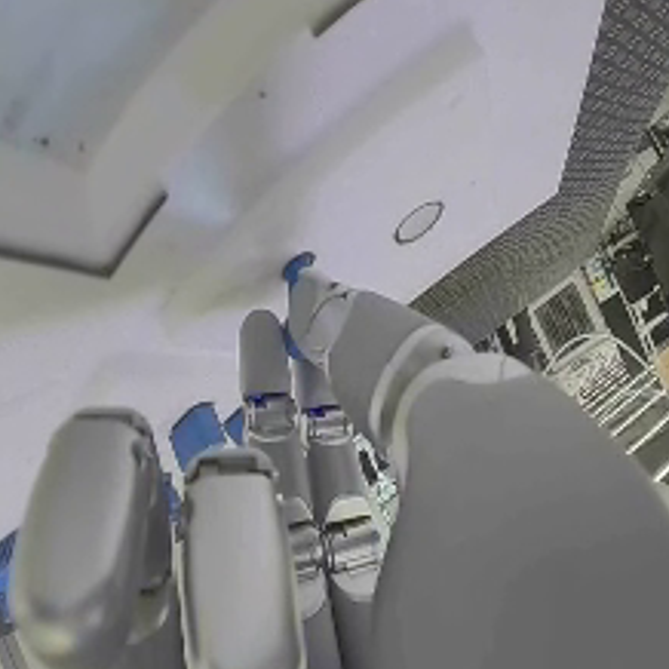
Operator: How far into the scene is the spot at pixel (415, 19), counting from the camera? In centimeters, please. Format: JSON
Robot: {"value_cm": 8.0}
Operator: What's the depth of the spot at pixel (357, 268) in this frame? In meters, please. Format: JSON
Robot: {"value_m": 0.162}
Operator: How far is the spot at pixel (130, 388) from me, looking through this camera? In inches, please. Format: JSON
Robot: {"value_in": 5.3}
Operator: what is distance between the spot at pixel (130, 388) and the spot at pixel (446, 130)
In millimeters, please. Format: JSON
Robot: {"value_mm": 120}
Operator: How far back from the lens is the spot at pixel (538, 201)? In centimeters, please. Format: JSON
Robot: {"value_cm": 22.1}
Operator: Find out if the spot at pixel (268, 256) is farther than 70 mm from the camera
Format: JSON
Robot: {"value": true}
